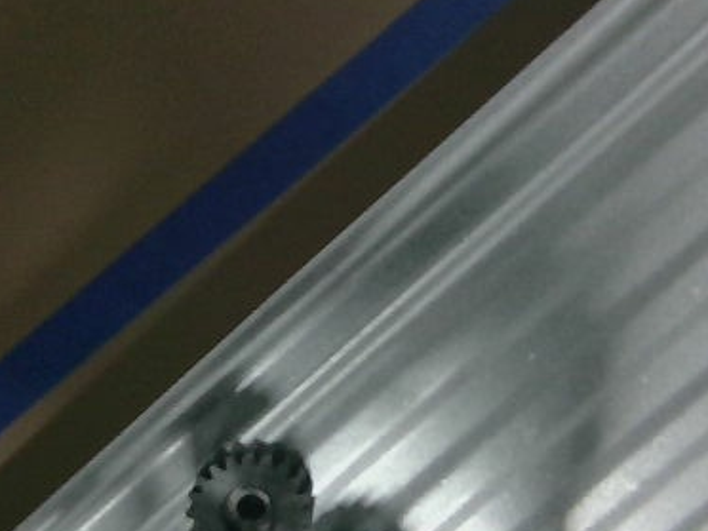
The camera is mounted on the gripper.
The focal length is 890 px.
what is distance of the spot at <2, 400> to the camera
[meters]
Around 0.156 m.
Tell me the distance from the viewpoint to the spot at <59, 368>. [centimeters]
15.6 cm from the camera.
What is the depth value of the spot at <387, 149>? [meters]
0.157 m, roughly.
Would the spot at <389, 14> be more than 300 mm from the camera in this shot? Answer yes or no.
No
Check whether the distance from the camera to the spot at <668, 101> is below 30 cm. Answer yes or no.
Yes
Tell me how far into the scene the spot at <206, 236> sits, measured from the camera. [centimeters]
Its depth is about 15.6 cm.
